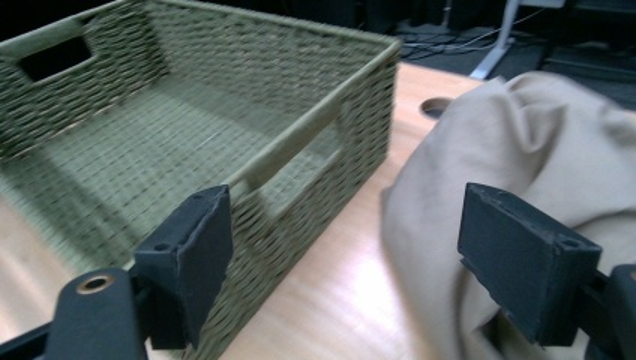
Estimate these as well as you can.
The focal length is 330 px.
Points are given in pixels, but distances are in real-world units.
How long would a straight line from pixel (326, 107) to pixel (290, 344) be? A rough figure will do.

0.16m

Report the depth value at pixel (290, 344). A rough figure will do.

0.23m

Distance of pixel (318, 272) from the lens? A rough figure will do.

0.26m

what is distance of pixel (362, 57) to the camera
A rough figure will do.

0.29m

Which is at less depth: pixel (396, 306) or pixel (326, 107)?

Pixel (326, 107)

